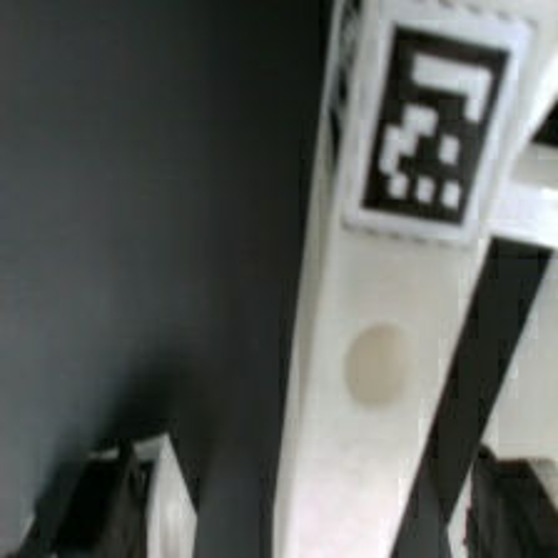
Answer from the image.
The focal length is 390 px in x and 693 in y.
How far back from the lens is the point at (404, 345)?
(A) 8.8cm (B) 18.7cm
A

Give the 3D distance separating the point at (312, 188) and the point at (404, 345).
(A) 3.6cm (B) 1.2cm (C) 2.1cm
A

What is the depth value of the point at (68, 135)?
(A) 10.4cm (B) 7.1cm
A

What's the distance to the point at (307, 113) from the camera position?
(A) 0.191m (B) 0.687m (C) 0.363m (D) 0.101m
D

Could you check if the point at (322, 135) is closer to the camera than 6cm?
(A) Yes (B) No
B

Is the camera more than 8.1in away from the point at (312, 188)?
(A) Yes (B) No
B

